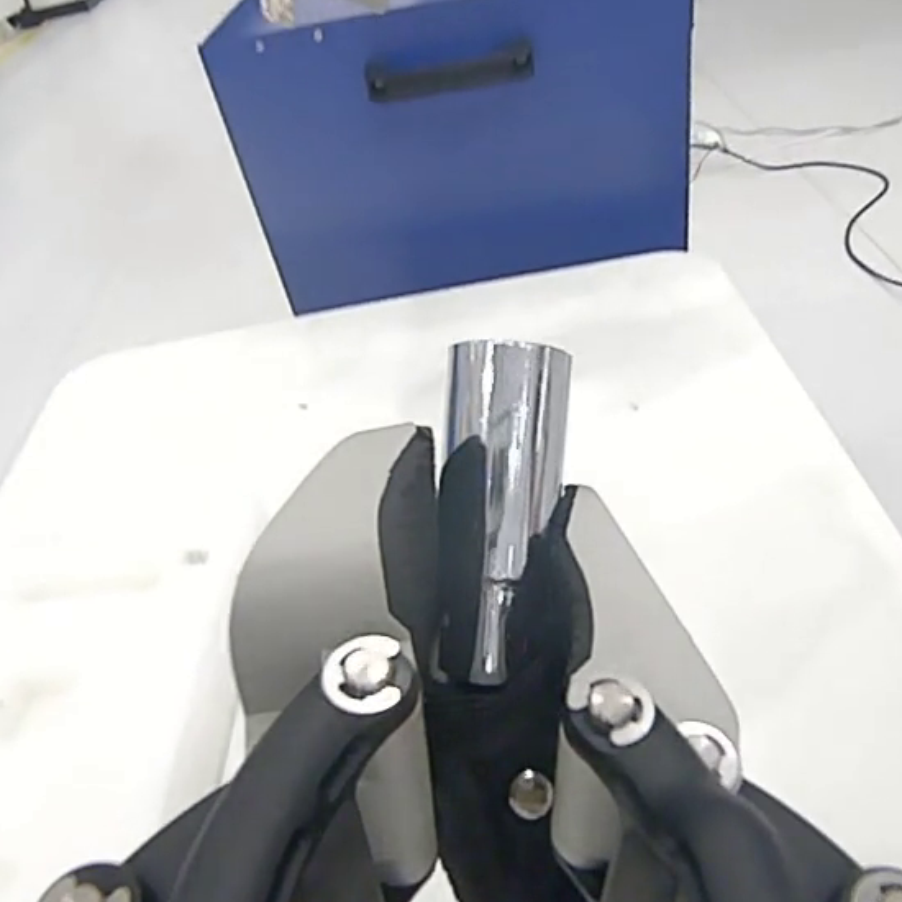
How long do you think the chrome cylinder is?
approx. 5 centimetres
